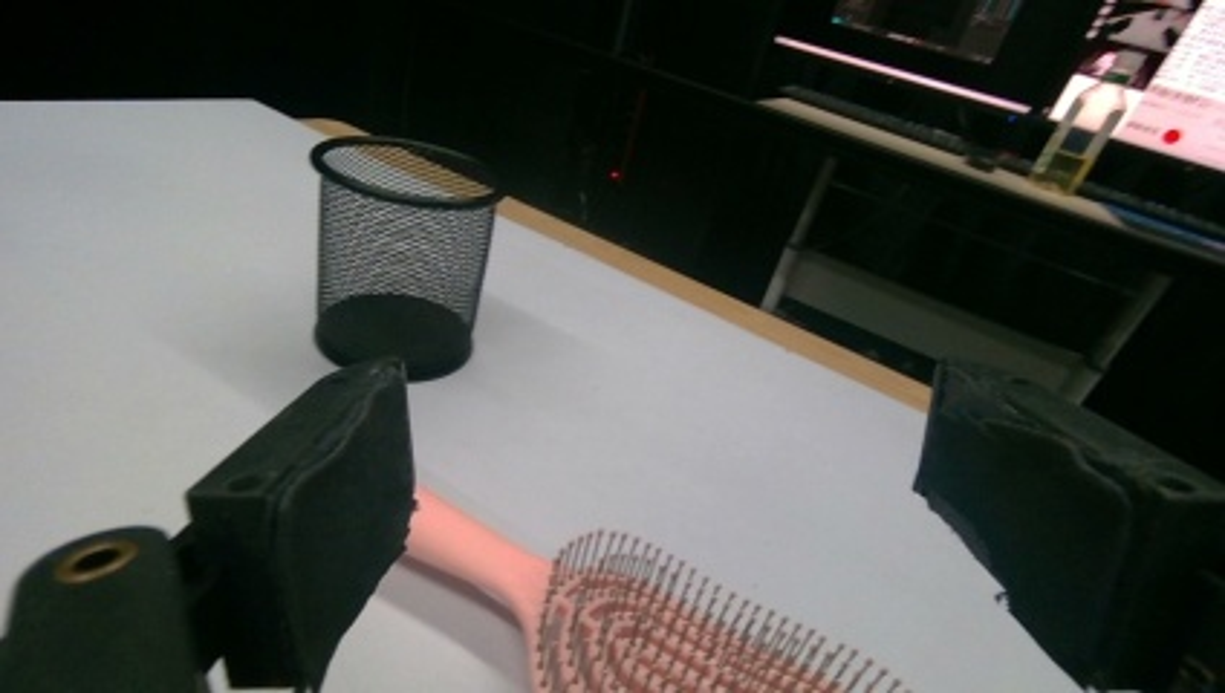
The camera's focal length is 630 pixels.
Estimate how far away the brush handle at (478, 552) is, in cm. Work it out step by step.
True size: about 2.0 cm
Opposite edges: (464, 578), (493, 528)
Size in the image = sqrt((493 - 464)^2 + (578 - 528)^2) = 58 px
Depth = focal length * true size / size in the image = 630 * 2.0 / 58 = 21.7 cm
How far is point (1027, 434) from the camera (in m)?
0.072
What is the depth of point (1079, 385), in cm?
146.3
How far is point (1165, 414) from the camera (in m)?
1.522
